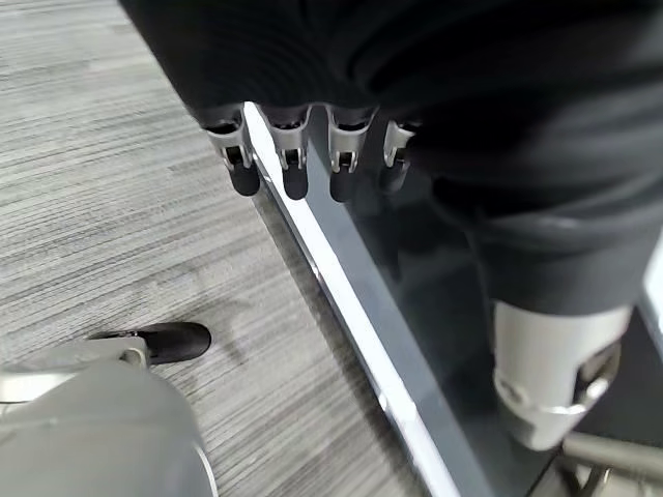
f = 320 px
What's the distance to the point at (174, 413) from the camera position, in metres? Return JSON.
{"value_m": 0.147}
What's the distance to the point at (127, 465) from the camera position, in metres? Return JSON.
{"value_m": 0.114}
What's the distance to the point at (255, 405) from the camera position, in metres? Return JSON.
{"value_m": 0.602}
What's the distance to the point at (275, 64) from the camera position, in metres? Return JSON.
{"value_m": 0.066}
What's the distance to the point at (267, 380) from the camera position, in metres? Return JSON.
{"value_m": 0.620}
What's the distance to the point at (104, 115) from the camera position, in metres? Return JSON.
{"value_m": 0.611}
